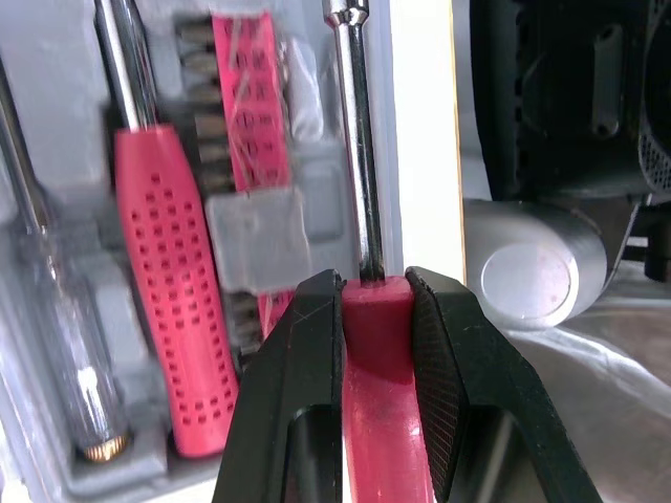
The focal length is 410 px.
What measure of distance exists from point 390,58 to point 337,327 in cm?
9.1

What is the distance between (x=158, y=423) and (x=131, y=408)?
0.010 m

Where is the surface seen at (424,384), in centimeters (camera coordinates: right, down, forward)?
(1.7, 2.6, 8.1)

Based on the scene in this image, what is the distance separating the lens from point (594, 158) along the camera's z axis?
0.246 meters

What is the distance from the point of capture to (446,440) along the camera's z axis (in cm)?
6.5

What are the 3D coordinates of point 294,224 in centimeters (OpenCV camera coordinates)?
(-1.3, -0.8, 12.6)

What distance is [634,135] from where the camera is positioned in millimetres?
222

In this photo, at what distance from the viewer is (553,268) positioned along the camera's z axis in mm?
271

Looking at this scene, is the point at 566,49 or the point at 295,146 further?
the point at 566,49

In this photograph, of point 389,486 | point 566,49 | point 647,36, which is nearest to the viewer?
point 389,486

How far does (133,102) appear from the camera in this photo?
0.350ft

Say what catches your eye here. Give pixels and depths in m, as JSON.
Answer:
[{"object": "pink-handled metal screwdriver", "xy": [376, 410], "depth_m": 0.093}]

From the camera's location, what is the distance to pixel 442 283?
8.5 cm

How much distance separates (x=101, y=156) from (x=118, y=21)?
0.033m

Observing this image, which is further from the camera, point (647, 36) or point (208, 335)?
point (647, 36)

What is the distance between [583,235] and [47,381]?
0.989 ft

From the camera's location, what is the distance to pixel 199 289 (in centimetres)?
12.0

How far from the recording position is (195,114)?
4.55 inches
